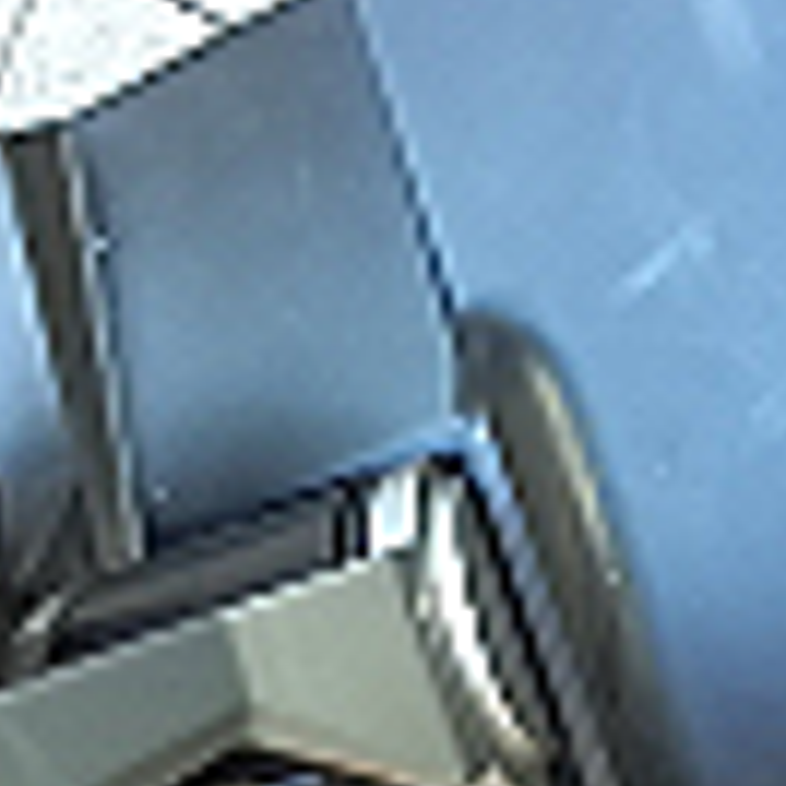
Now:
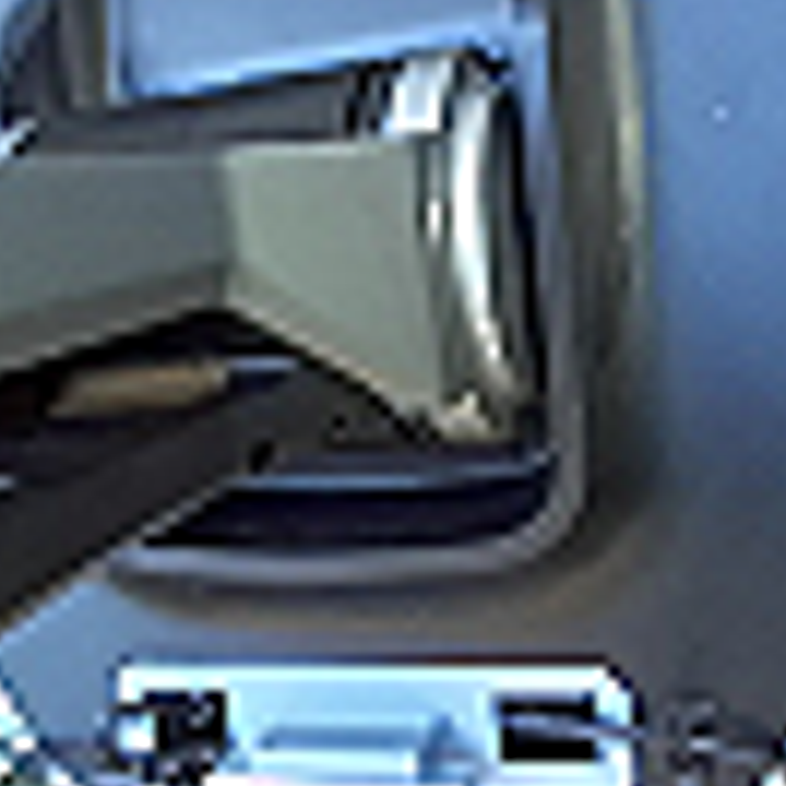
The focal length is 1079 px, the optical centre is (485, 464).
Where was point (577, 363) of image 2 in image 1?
[592, 712]
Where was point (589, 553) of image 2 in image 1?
out of view
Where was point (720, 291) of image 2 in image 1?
[705, 618]
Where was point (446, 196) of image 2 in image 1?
[433, 591]
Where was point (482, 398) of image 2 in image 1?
[506, 767]
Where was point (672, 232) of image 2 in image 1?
[648, 574]
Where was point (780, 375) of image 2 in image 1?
[782, 684]
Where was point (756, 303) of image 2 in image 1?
[741, 622]
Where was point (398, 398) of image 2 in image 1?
out of view
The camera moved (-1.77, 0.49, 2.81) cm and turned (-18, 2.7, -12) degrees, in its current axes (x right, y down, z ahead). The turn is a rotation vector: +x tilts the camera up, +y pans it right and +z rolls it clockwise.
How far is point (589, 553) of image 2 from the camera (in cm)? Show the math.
Match in image 1: out of view, so can't triangulate
Depth ~ 38.2 cm
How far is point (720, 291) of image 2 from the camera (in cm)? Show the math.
Match in image 1: (705, 618)
Lens distortion: small
Without the rotation = (705, 618) rotated by (18, -2.7, 12) degrees = (651, 316)
Parallax in x = 651 - 720 = -69 px
Pixels from centre = 651 - 485 = 166 px
Depth = (focal length * move right - pixels from centre * move ahead) / parallax = (1079 * (-1.77) - 166 * 2.81) / (-69) = (-1909.83 - 466.46) / (-69) = -2376.29 / (-69) = 34.4 cm
